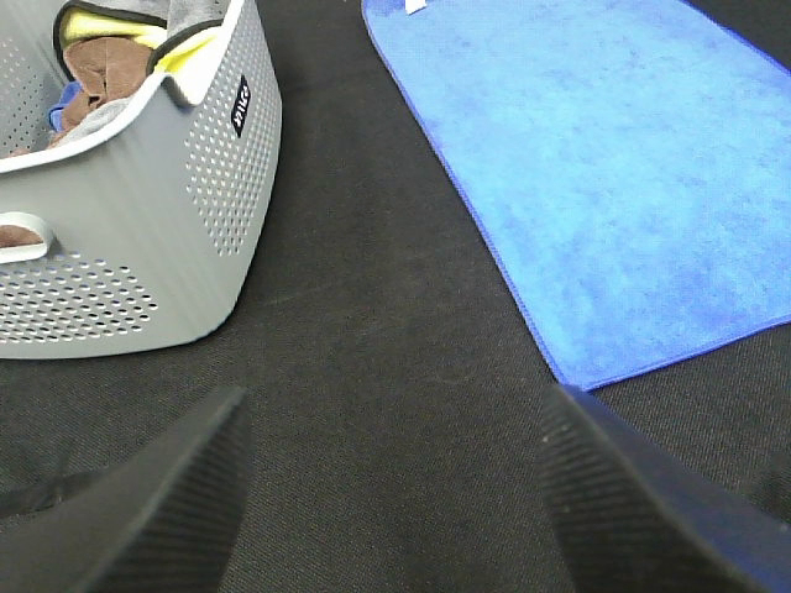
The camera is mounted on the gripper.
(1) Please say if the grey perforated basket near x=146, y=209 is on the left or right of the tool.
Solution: Hmm, left.
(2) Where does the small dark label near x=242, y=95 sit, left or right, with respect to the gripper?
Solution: left
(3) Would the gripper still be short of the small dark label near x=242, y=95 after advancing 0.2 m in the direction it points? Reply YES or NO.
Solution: YES.
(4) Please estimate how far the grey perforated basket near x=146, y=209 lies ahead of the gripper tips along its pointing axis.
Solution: About 241 mm, forward only.
